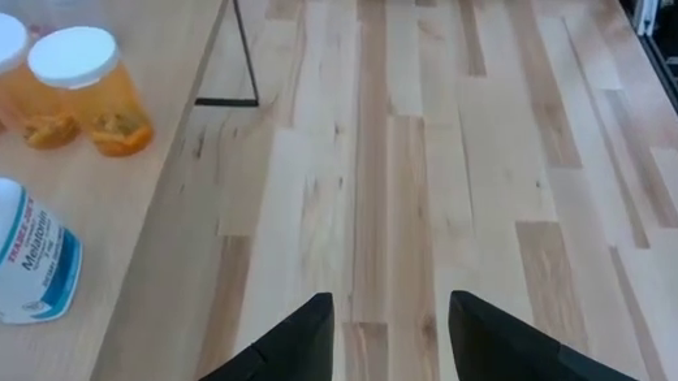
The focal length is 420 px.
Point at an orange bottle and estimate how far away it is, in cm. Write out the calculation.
Location: (76, 64)
Edge pixels: (72, 111), (123, 67)
Size in pixels = √((123 − 72)² + (111 − 67)²) = 67 px
Physical size ≈ 3.9 cm
Depth = focal length × physical size ÷ size in pixels = 420 × 3.9 ÷ 67 = 24.4 cm
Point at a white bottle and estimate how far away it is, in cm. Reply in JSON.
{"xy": [5, 251], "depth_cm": 17.7}
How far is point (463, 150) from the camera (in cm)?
48.4
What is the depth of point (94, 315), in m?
0.218
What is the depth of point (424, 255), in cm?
41.1
